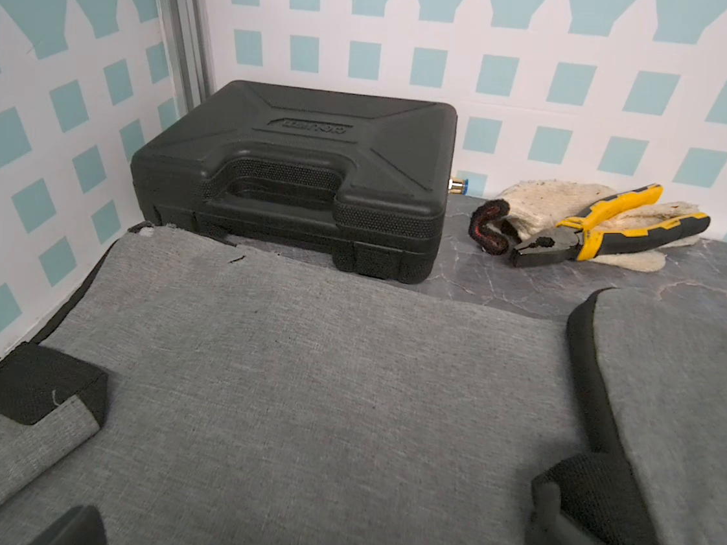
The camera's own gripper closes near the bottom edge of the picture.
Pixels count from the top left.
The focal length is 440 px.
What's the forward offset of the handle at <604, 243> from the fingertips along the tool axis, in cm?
About 24.6cm, forward only.
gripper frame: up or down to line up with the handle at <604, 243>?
Move down.
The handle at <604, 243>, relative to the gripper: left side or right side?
My answer: right.
